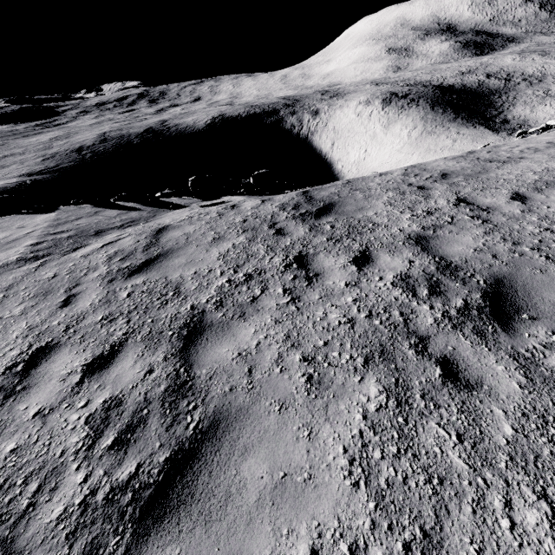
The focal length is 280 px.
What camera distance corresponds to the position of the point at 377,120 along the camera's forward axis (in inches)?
2729

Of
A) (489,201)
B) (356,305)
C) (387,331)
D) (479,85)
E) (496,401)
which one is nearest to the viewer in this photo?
(496,401)

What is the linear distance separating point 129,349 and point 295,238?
3534mm

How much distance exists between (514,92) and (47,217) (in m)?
103

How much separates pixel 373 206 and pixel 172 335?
5.28 metres

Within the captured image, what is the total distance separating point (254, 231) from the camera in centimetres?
616

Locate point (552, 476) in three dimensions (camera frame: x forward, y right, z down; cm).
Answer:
(207, 205, 148)

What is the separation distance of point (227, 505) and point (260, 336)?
1738 millimetres

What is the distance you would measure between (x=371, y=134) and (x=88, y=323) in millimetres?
78118

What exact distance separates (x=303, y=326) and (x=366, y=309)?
0.90 meters

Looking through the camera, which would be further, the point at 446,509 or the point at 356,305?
the point at 356,305

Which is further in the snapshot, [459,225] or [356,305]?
[459,225]

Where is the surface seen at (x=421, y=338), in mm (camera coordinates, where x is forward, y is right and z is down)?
(3236, 1684, 713)

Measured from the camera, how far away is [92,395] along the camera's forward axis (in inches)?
124

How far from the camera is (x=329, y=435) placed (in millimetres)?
2492

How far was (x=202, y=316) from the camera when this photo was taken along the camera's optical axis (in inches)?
159

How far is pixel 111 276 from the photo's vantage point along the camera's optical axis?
534cm

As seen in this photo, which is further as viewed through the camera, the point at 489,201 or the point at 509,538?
the point at 489,201

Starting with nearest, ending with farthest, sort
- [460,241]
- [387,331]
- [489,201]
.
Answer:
[387,331] → [460,241] → [489,201]

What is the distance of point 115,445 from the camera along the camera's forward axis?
8.73ft

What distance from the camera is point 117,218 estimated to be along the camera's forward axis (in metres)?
9.69

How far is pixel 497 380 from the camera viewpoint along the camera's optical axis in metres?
2.72

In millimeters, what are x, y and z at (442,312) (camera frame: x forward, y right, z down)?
(3525, 2099, 446)
